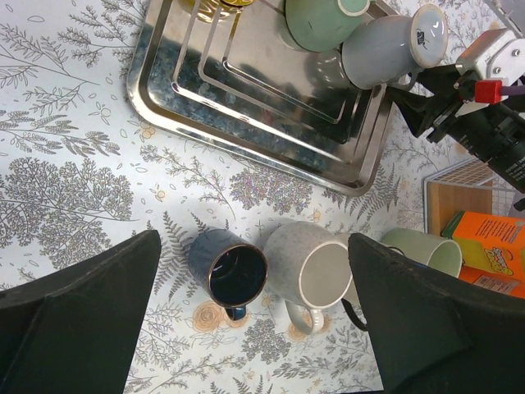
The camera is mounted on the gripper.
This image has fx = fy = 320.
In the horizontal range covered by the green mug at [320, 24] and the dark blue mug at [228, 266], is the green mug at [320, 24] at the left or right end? Right.
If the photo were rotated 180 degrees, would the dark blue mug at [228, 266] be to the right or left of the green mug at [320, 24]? Right.
